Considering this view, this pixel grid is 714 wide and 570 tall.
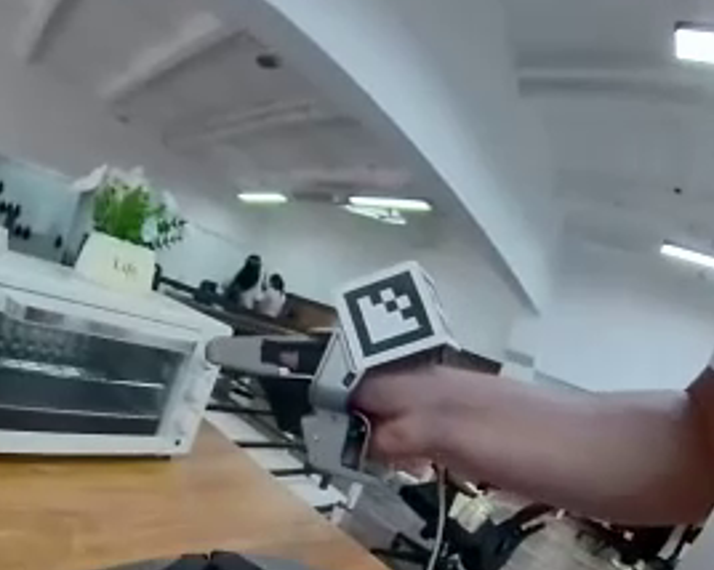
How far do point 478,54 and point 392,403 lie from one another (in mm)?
3409

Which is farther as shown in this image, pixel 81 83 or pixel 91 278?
pixel 81 83

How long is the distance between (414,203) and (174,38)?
3.541 meters

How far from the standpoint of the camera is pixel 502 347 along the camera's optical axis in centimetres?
581.8

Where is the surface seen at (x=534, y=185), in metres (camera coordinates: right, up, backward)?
(1.905, 1.065, -4.438)

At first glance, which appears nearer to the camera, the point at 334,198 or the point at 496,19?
the point at 496,19

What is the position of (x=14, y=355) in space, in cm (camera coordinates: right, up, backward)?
(-43.0, -8.2, -38.0)

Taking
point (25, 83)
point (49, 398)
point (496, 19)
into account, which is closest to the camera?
point (49, 398)

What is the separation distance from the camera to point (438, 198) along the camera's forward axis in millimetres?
3236

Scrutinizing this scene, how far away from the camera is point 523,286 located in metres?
4.771

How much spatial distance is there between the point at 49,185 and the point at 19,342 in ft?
19.709

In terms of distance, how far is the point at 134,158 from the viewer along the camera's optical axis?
5.434 m

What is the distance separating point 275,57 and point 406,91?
4.753 ft

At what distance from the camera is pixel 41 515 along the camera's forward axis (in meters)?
0.345

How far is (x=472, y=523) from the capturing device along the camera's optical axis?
1974mm

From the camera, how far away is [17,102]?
389.6 cm

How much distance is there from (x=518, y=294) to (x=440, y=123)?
2.978m

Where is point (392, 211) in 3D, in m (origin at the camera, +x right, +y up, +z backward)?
(0.545, 1.084, -6.211)

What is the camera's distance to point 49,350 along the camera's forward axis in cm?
42.2

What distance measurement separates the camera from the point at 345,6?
74.13 inches

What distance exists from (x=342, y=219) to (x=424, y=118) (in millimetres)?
4256

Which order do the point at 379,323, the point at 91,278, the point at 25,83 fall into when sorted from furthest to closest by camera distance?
the point at 25,83, the point at 91,278, the point at 379,323

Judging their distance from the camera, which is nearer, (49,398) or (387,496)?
(49,398)
